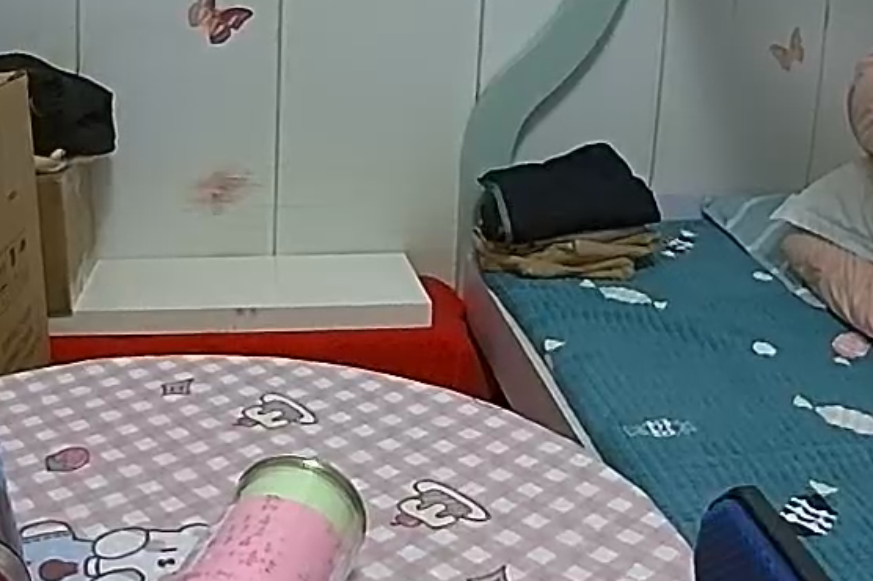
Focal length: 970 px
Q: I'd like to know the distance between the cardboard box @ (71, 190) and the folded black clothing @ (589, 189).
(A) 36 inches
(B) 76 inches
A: A
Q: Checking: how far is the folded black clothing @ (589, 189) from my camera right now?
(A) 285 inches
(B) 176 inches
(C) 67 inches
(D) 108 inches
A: C
